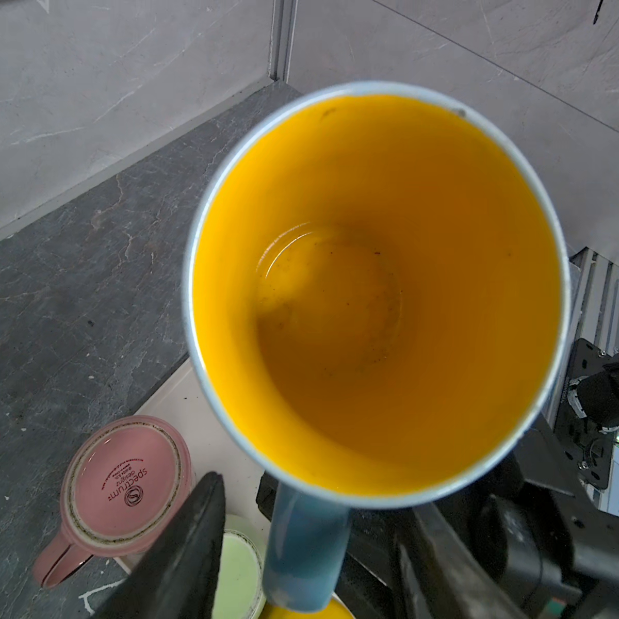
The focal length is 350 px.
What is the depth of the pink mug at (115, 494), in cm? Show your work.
Actual size ~ 15.6 cm
Endpoints: (47, 587), (169, 424)
Apparent size = sqrt((169 - 47)**2 + (587 - 424)**2) = 204 px
Distance from the camera = focal length * actual size / apparent size = 350 * 15.6 / 204 = 26.8 cm
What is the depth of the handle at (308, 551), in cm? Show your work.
Actual size ~ 1.9 cm
Endpoints: (267, 543), (343, 558)
Apparent size = sqrt((343 - 267)**2 + (558 - 543)**2) = 77 px
Distance from the camera = focal length * actual size / apparent size = 350 * 1.9 / 77 = 8.6 cm
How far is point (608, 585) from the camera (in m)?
0.089
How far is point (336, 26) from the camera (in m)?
0.684
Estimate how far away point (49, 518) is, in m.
0.324
